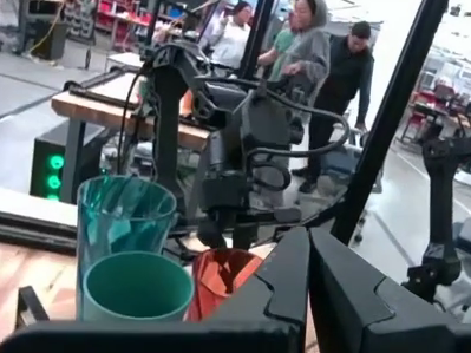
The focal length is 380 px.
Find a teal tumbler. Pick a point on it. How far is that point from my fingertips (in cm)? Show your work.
Where the fingertips would meet: pixel (314, 247), depth ≈ 11.0 cm
Teal tumbler: pixel (125, 204), depth ≈ 41.3 cm
Forward = object depth − fingertip depth = 41.3 − 11.0 = 30.3 cm
Right of the fingertips ≈ -17.6 cm
Down from the fingertips ≈ 0.7 cm
Distance = √(forward² + right² + down²) = √(30.3² + (-17.6)² + 0.7²) = 35.0 cm
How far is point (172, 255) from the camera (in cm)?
77.4
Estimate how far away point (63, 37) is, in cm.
502.7
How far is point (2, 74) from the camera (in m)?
4.28
